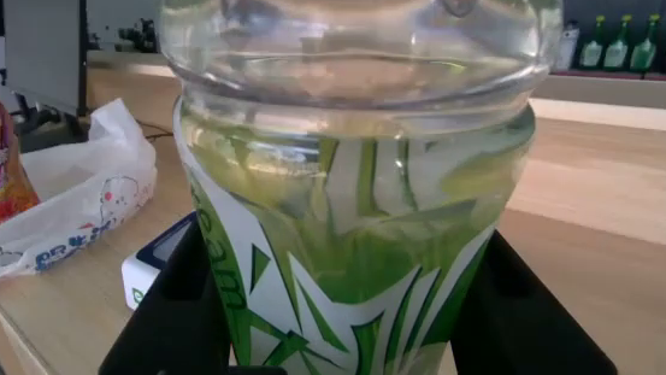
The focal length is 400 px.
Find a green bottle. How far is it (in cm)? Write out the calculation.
Position in the image: (616, 56)
Edge pixels: (612, 70), (625, 14)
Size in pixels = √((625 − 612)² + (70 − 14)²) = 57 px
Actual size ≈ 21.8 cm
Depth = focal length × actual size / size in pixels = 400 × 21.8 / 57 = 153.0 cm
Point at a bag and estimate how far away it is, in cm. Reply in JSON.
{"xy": [110, 182], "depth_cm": 51.3}
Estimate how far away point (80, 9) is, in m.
0.68
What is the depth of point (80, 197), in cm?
48.9
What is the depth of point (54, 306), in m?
0.41
